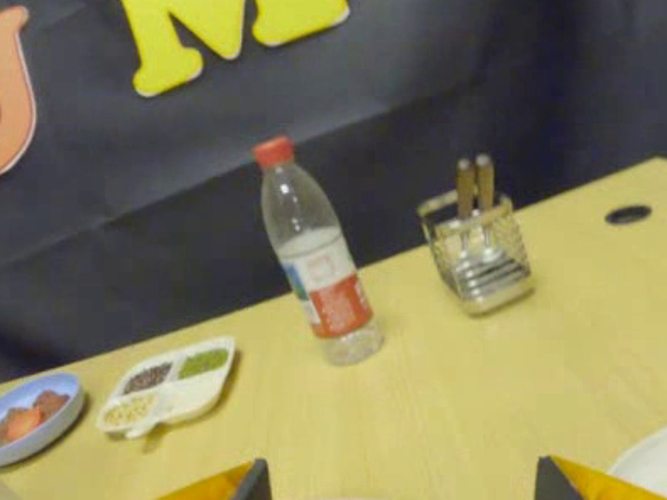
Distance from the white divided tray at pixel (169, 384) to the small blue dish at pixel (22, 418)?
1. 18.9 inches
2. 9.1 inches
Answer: 2
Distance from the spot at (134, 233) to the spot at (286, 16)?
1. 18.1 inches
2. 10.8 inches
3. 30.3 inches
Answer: 1
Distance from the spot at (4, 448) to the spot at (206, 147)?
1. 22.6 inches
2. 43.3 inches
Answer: 1
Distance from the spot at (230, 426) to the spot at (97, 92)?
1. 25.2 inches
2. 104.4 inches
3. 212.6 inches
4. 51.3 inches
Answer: 1
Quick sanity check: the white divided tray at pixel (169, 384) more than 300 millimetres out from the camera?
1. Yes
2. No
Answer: 1
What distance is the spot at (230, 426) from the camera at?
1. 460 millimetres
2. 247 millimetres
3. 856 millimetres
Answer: 1
